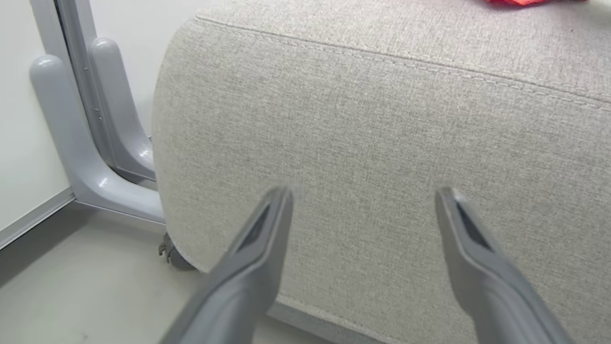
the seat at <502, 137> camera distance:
191 mm
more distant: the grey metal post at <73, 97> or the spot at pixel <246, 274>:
the grey metal post at <73, 97>
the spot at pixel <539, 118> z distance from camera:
183 mm
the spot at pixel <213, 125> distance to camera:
280 mm
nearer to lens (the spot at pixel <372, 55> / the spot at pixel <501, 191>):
the spot at pixel <501, 191>
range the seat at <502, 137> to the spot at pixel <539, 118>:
21 mm
